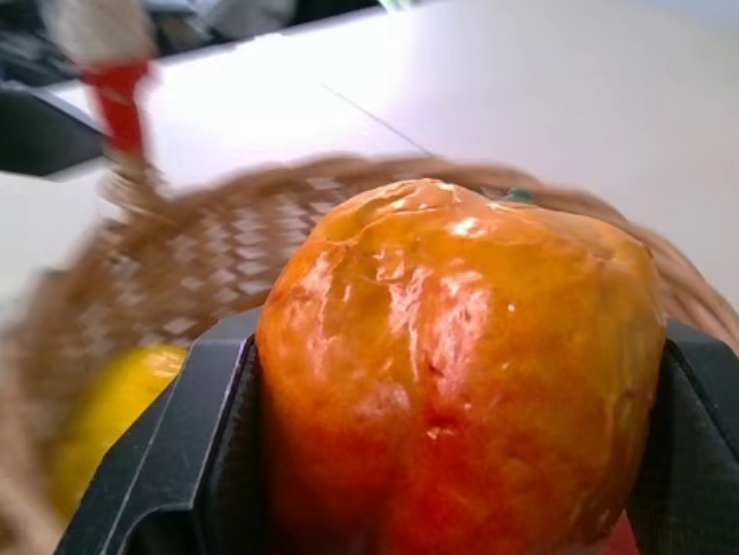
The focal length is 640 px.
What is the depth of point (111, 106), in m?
0.183
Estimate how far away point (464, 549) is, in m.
0.064
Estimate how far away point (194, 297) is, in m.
0.246
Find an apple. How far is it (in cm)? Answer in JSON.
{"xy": [459, 429], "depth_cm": 6.3}
